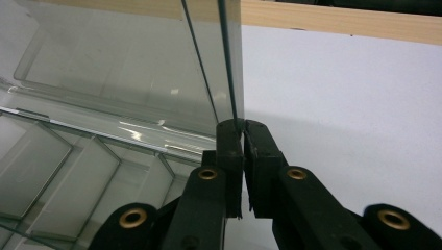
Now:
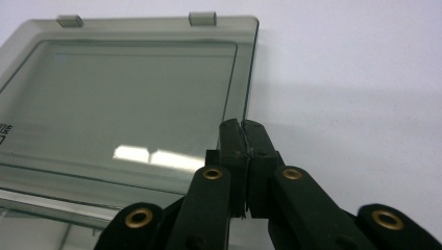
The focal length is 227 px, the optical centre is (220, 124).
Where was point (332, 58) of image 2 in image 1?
[324, 80]
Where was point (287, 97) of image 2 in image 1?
[289, 102]
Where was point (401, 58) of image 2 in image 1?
[372, 87]
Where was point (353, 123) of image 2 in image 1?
[334, 124]
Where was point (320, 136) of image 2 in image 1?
[310, 130]
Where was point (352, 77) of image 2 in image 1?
[337, 94]
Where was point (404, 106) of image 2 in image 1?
[371, 118]
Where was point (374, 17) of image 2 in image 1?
[357, 57]
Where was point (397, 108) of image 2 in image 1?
[366, 118]
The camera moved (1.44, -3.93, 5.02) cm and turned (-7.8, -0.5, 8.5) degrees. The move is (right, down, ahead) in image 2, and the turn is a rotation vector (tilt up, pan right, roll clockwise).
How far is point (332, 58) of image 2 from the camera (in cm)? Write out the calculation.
Match in image 1: (324, 80)
Lens distortion: small
Without the rotation = (324, 80) rotated by (7.8, 0.5, -8.5) degrees = (320, 31)
Disparity in y = 31 − 58 = -27 px
Pixels from centre = 31 − 124 = -93 px
Depth = (focal length × move down − pixels from centre × move ahead) / disparity = (227 × (-3.93) − (-93) × 5.02) / (-27) = (-892.11 − (-466.86)) / (-27) = -425.25 / (-27) = 15.8 cm
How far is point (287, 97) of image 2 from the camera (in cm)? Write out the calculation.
Match in image 1: (289, 102)
Lens distortion: small
Without the rotation = (289, 102) rotated by (7.8, 0.5, -8.5) degrees = (287, 60)
Disparity in y = 60 − 97 = -37 px
Pixels from centre = 60 − 124 = -64 px
Depth = (focal length × move down − pixels from centre × move ahead) / disparity = (227 × (-3.93) − (-64) × 5.02) / (-37) = (-892.11 − (-321.28)) / (-37) = -570.83 / (-37) = 15.4 cm
